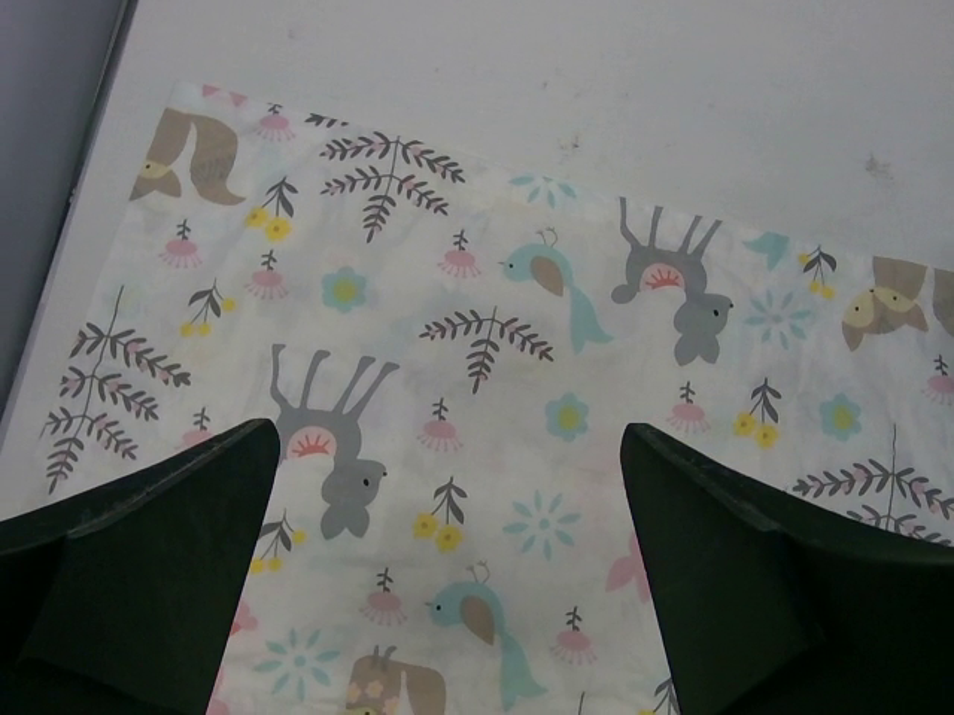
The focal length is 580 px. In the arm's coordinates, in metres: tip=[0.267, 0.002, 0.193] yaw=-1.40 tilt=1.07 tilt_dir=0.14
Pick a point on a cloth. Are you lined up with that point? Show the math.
Cloth: at (452, 326)
Where the gripper would land if lowered vertically: (443, 456)
Gap right in the image ≈ 0.003 m
Gap up in the image ≈ 0.072 m
Image right, in the arm's axes = (cos(yaw), sin(yaw)) = (cos(-1.40), sin(-1.40)) = (0.170, -0.985)
Image up, in the arm's axes = (-sin(yaw), cos(yaw)) = (0.985, 0.170)
Move = gap right × image right + gap up × image up = 0.003 × (0.170, -0.985) + 0.072 × (0.985, 0.170) = (0.071, 0.009) m
Goal = tip + move = (0.267, 0.002) + (0.071, 0.009) = (0.338, 0.011) m
Distance to move = √(0.071² + 0.009²) = 0.072 m
Lined up (within 0.02 m)? 0.072 ≥ 0.02, so no
